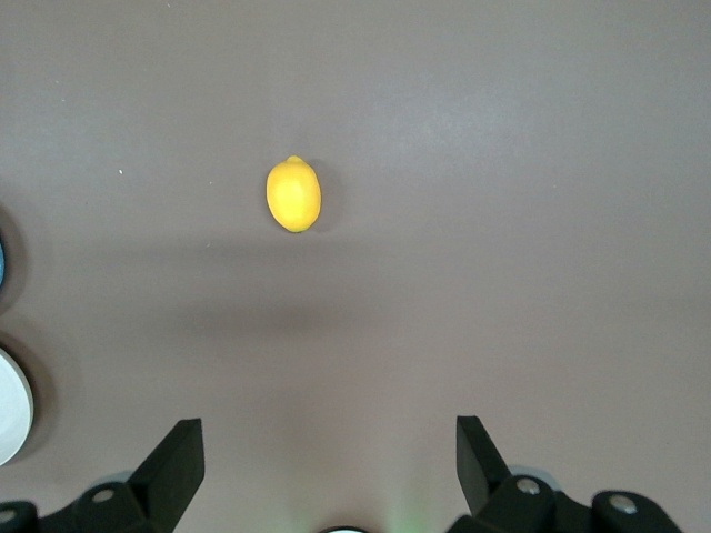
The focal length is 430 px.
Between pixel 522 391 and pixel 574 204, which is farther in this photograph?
pixel 522 391

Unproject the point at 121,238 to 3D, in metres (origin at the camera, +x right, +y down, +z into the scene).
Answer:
(-0.319, -0.041, 0.576)

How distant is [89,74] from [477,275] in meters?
0.558

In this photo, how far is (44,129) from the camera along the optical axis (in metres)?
0.547

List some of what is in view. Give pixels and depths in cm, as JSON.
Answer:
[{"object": "yellow lemon", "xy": [293, 194], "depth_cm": 50.3}]

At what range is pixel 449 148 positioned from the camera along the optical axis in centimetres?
54.2

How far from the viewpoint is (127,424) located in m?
0.637

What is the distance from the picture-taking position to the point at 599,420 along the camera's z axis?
24.37 inches

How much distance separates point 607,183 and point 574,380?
10.80 inches

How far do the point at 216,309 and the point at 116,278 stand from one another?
0.143m

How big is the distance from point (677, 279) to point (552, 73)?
0.321 m

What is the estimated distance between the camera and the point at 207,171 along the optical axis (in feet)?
1.820

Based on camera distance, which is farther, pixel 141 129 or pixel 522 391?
pixel 522 391

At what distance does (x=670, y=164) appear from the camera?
1.773 ft

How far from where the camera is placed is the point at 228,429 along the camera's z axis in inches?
24.98

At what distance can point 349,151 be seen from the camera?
54.6 cm

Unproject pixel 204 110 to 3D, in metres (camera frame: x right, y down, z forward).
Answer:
(-0.193, -0.199, 0.538)

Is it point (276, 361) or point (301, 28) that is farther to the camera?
point (276, 361)
